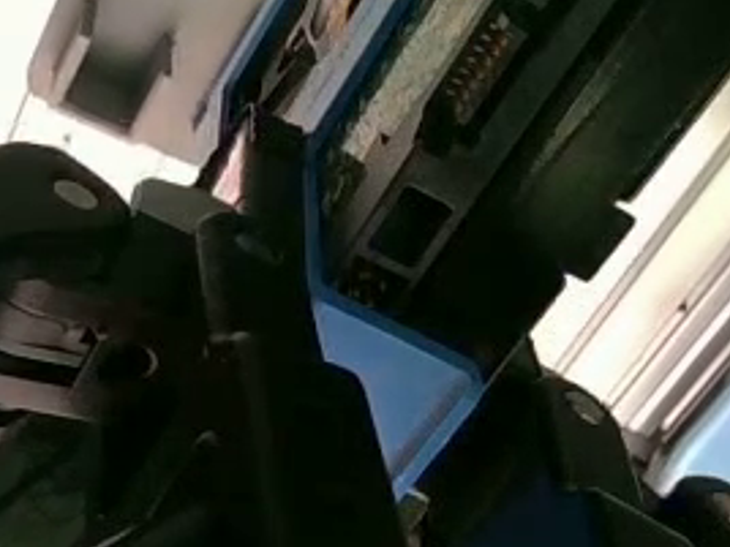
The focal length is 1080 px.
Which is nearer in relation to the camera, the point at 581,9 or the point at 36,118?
the point at 581,9

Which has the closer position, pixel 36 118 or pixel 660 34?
pixel 660 34

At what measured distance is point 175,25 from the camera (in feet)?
1.402

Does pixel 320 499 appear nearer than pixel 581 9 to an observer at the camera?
Yes

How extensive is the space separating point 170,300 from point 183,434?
0.021 meters

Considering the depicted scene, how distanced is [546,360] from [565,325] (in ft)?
0.073

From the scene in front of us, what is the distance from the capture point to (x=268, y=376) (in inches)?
3.75

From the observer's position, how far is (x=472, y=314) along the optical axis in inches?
5.28

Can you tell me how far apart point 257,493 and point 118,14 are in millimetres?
372

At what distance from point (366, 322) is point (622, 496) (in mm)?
34

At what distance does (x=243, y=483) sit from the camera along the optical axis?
85 millimetres

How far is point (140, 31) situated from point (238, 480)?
1.207ft

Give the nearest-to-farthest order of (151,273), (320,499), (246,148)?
1. (320,499)
2. (151,273)
3. (246,148)

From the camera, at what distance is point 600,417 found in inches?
5.30

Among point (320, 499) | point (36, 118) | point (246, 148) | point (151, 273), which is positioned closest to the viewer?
point (320, 499)

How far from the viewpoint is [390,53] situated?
14.6cm

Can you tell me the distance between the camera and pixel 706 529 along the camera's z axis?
0.124 metres

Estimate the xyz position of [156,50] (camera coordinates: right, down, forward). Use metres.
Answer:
(-0.084, -0.090, 0.431)

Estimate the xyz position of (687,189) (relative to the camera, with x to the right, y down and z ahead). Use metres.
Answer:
(0.152, -0.040, 0.522)

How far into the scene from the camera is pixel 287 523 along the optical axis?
8.0 centimetres

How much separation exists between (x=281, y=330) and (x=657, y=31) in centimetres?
5.2

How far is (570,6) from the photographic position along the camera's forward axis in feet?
0.395

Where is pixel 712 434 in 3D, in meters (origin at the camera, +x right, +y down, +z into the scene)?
(0.173, 0.081, 0.553)
